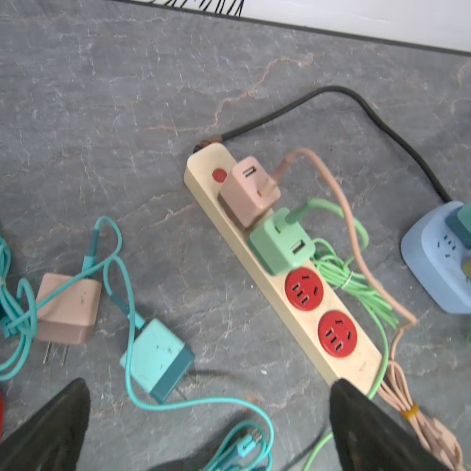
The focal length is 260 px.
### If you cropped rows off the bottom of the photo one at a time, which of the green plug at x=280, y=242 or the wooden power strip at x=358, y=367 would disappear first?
the wooden power strip

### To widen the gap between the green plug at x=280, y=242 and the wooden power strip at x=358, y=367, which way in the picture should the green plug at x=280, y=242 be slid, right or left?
left

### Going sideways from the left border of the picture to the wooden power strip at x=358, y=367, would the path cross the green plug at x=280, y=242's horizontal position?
yes

